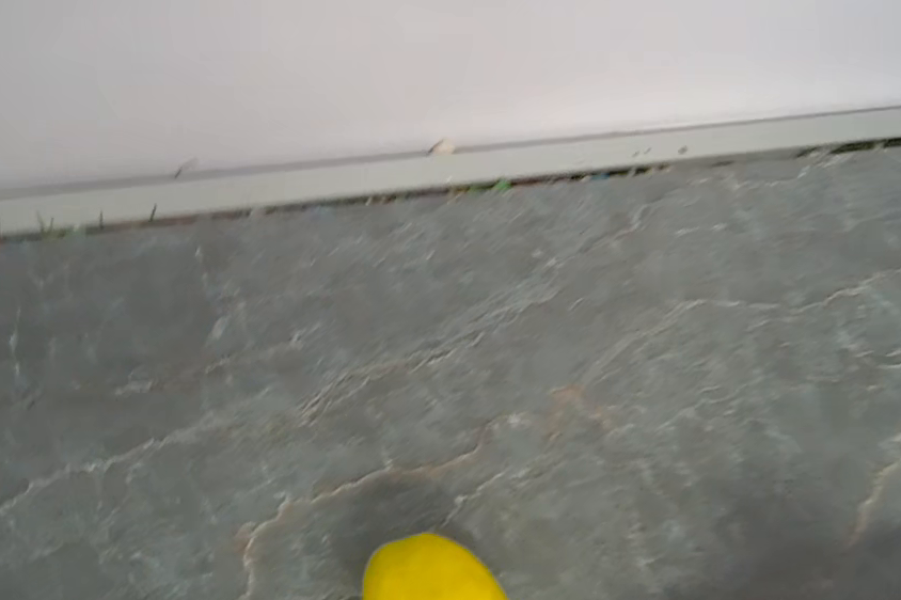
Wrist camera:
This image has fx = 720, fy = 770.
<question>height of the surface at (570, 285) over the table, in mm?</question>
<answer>0 millimeters</answer>
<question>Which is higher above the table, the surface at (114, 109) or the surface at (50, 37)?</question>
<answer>The surface at (50, 37)</answer>
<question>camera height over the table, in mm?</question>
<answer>287 millimeters</answer>
